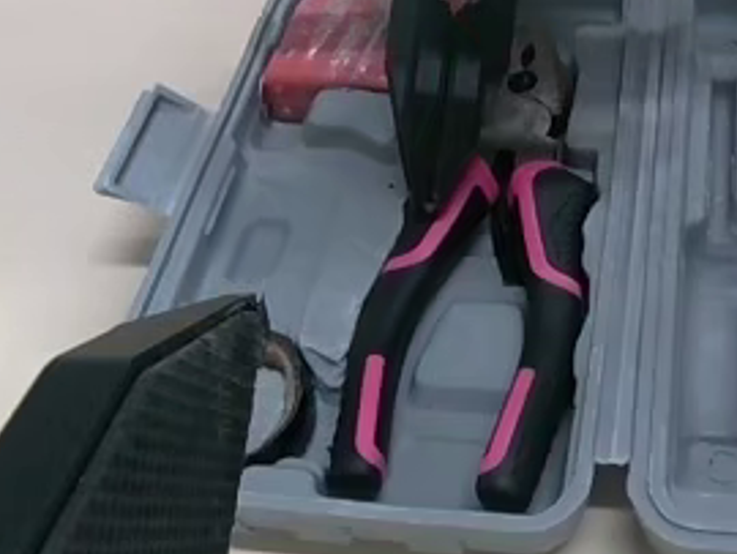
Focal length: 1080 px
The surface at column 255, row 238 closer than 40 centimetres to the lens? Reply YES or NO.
YES.
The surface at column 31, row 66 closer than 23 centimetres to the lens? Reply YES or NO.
NO.
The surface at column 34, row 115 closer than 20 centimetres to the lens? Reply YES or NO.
NO.
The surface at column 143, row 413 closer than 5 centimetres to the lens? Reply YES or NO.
NO.
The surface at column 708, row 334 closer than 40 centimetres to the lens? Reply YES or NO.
YES.
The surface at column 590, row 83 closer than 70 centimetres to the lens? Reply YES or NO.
YES.
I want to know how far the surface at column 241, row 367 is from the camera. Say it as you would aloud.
Ten centimetres.
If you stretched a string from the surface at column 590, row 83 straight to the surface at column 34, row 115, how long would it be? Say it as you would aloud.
Eighteen centimetres.
